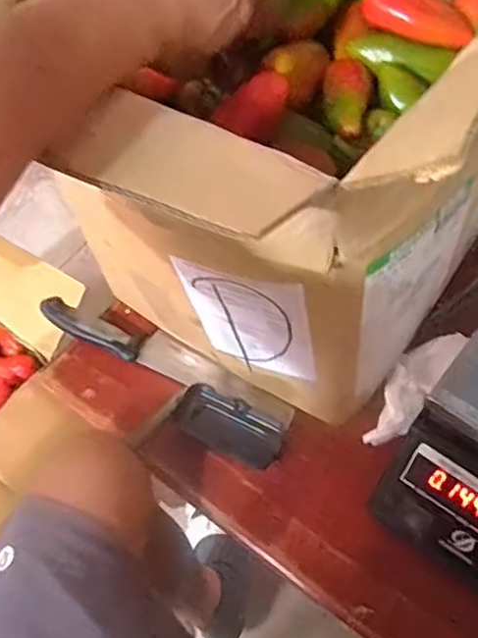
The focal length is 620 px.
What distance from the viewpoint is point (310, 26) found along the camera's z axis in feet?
1.689

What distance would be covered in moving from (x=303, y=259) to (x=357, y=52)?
22.7 cm

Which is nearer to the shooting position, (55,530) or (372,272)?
(372,272)

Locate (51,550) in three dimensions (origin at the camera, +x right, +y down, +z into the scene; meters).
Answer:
(-0.140, 0.177, 0.489)

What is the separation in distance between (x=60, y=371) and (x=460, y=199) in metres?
0.451

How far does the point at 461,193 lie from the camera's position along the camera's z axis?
1.512 ft

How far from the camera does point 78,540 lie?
49.0cm

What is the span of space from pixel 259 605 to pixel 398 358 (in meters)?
0.500

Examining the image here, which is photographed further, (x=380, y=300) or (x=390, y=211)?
(x=380, y=300)

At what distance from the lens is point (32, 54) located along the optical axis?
1.081 feet

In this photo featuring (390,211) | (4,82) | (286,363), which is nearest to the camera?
(4,82)

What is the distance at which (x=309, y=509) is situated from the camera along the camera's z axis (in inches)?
22.46

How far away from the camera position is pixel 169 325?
65.7 cm

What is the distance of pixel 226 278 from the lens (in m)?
0.462

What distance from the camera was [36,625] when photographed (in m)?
0.459

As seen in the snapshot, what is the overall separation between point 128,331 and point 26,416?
20.4cm

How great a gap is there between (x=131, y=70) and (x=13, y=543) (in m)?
0.362

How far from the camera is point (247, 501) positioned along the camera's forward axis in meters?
0.589

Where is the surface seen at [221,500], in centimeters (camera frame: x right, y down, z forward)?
(-1.5, 17.4, 59.6)

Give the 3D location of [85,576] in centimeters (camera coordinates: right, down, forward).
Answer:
(-11.2, 19.2, 47.4)

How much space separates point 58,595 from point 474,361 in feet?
1.232

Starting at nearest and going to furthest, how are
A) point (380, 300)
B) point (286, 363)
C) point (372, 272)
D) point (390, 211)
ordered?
point (390, 211), point (372, 272), point (380, 300), point (286, 363)

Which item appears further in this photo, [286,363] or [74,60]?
[286,363]
